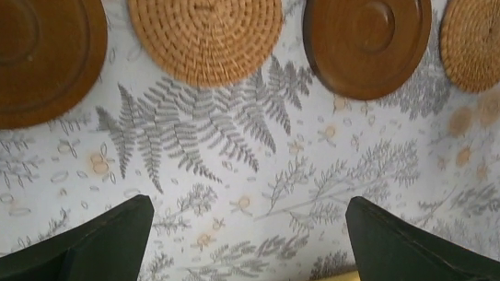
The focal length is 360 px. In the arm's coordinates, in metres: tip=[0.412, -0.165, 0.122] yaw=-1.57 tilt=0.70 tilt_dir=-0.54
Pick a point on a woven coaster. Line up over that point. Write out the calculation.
Woven coaster: at (204, 0)
Going straight down, the gripper lands at: (187, 142)
Error right in the image ≈ 0.014 m
Error up in the image ≈ 0.091 m
Image right, in the arm's axes = (cos(yaw), sin(yaw)) = (cos(-1.57), sin(-1.57)) = (0.001, -1.000)
Image up, in the arm's axes = (-sin(yaw), cos(yaw)) = (1.000, 0.001)
Move = error right · image right + error up · image up = 0.014 · (0.001, -1.000) + 0.091 · (1.000, 0.001) = (0.091, -0.014) m
Target = tip + move = (0.412, -0.165) + (0.091, -0.014) = (0.503, -0.179) m
Distance to move = √(0.091² + (-0.014)²) = 0.092 m
Lined up before moving (within 0.02 m)? 0.092 ≥ 0.02, so no
